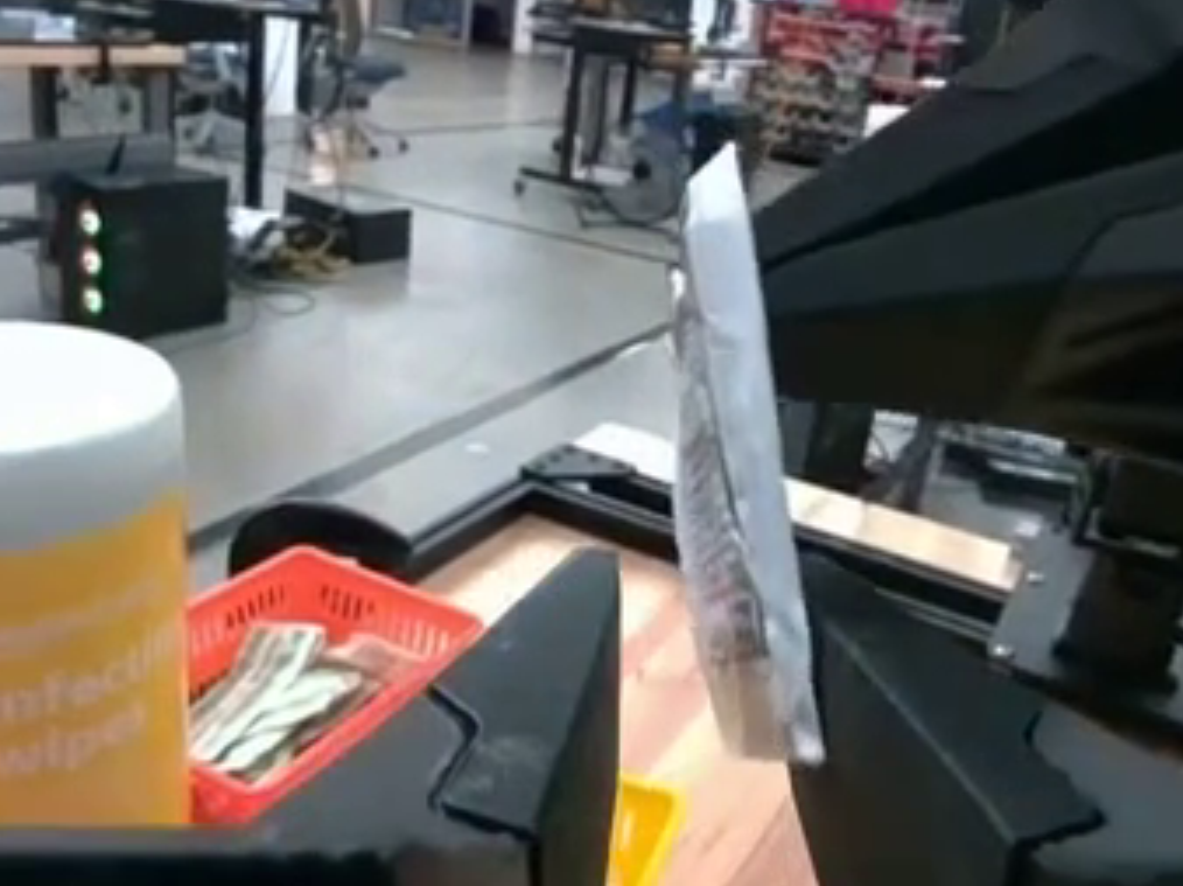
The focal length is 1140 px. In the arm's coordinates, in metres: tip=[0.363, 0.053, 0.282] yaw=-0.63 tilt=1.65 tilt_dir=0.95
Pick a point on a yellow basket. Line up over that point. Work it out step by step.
Yellow basket: at (645, 824)
Where the gripper would land: (706, 624)
Error right in the image ≈ 0.038 m (measured parallel to the ground, though from here the point appears left of the landing spot)
Error up in the image ≈ 0.268 m (measured parallel to the ground, though from here the point appears below the landing spot)
Image right, in the arm's axes = (cos(yaw), sin(yaw)) = (cos(-0.63), sin(-0.63)) = (0.808, -0.589)
Image up, in the arm's axes = (-sin(yaw), cos(yaw)) = (0.589, 0.808)
Move = error right × image right + error up × image up = 0.038 × (0.808, -0.589) + 0.268 × (0.589, 0.808) = (0.189, 0.194) m
Target = tip + move = (0.363, 0.053) + (0.189, 0.194) = (0.552, 0.247) m
Distance to move = √(0.189² + 0.194²) = 0.271 m
Lined up already (within 0.02 m)? 0.271 ≥ 0.02, so no
